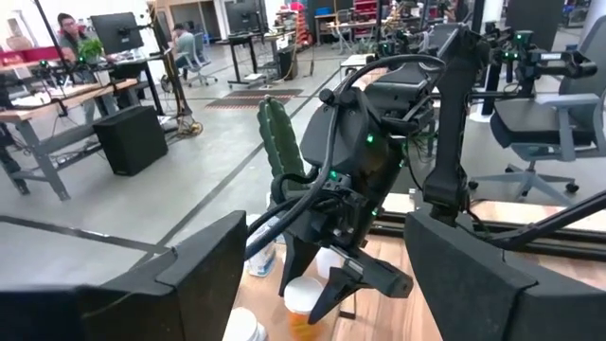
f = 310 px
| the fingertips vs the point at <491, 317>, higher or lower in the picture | higher |
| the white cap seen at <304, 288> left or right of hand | left |
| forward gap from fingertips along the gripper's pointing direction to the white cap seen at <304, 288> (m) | 0.190 |
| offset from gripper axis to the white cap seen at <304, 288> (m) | left: 0.012 / down: 0.190 |
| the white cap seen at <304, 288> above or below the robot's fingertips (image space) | below |
